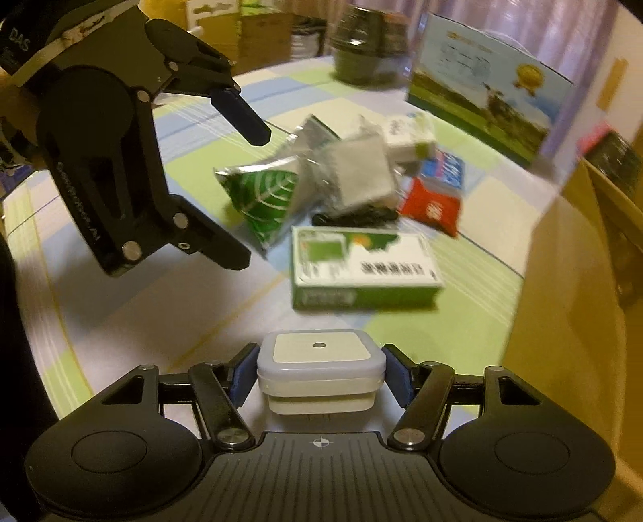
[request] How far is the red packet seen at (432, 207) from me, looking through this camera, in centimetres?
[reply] 28.1 cm
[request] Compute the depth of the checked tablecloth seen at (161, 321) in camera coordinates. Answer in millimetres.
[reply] 193 mm
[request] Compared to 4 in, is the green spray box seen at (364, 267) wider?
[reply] no
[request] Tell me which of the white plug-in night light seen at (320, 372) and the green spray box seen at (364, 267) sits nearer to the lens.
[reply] the white plug-in night light
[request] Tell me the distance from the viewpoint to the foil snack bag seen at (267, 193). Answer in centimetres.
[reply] 24.0 cm
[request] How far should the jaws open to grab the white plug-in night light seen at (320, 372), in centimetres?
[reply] 4.9 cm
